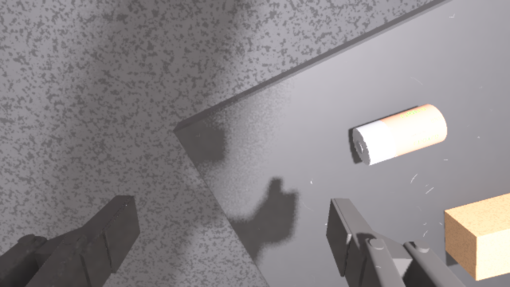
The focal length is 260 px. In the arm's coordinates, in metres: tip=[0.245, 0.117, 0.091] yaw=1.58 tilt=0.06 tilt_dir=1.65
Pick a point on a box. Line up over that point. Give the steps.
Box: at (480, 236)
Going straight down, the gripper lands at: (235, 136)
Error right in the picture ≈ 0.214 m
Error up in the picture ≈ -0.079 m
Picture right, in the arm's axes = (cos(yaw), sin(yaw)) = (cos(1.58), sin(1.58)) = (-0.009, 1.000)
Picture up, in the arm's axes = (-sin(yaw), cos(yaw)) = (-1.000, -0.009)
Move = error right × picture right + error up × picture up = 0.214 × (-0.009, 1.000) + (-0.079) × (-1.000, -0.009) = (0.077, 0.215) m
New position = tip + move = (0.245, 0.117) + (0.077, 0.215) = (0.322, 0.332) m
Distance to move = √(0.077² + 0.215²) = 0.228 m
Already lined up (within 0.02 m)? 0.228 ≥ 0.02, so no
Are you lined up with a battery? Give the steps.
Battery: at (399, 134)
Going straight down, the gripper lands at: (235, 136)
Error right in the picture ≈ 0.126 m
Error up in the picture ≈ 0.013 m
Picture right, in the arm's axes = (cos(yaw), sin(yaw)) = (cos(1.58), sin(1.58)) = (-0.009, 1.000)
Picture up, in the arm's axes = (-sin(yaw), cos(yaw)) = (-1.000, -0.009)
Move = error right × picture right + error up × picture up = 0.126 × (-0.009, 1.000) + 0.013 × (-1.000, -0.009) = (-0.014, 0.126) m
New position = tip + move = (0.245, 0.117) + (-0.014, 0.126) = (0.231, 0.243) m
Distance to move = √((-0.014)² + 0.126²) = 0.127 m
Lined up (within 0.02 m)? 0.127 ≥ 0.02, so no
